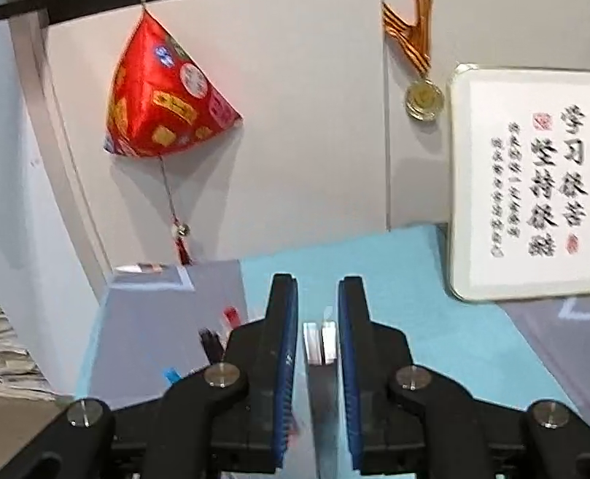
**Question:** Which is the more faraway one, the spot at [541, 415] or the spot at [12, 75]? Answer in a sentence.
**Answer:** My answer is the spot at [12, 75].

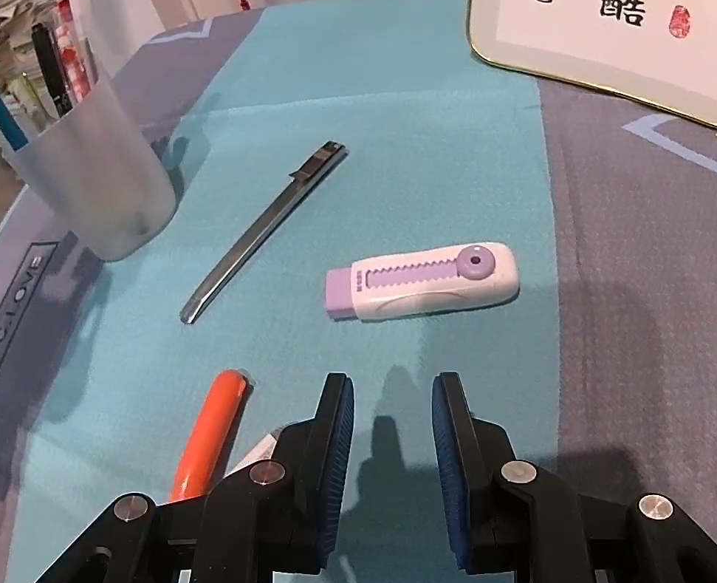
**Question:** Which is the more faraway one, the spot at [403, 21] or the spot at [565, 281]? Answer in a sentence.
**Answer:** My answer is the spot at [403, 21].

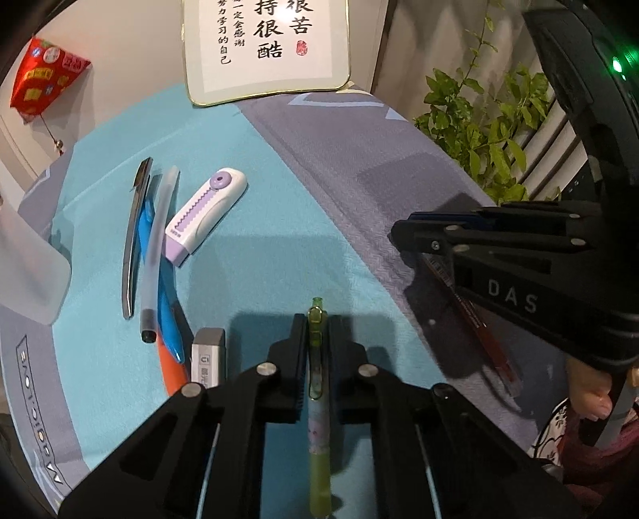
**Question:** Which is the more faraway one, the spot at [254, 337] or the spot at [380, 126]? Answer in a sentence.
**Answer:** My answer is the spot at [380, 126].

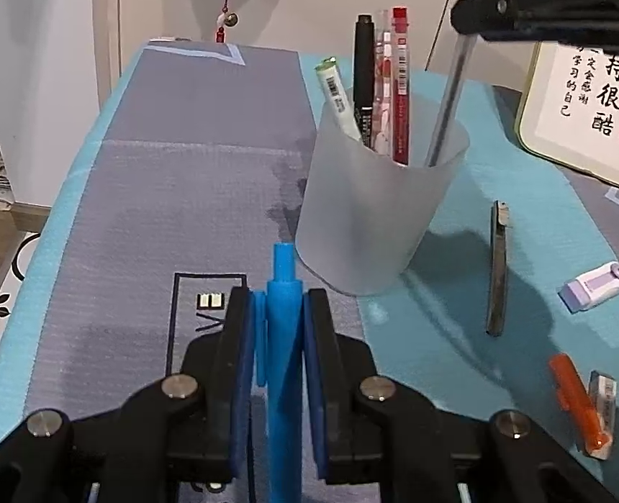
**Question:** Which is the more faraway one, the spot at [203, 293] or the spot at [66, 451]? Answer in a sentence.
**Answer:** My answer is the spot at [203, 293].

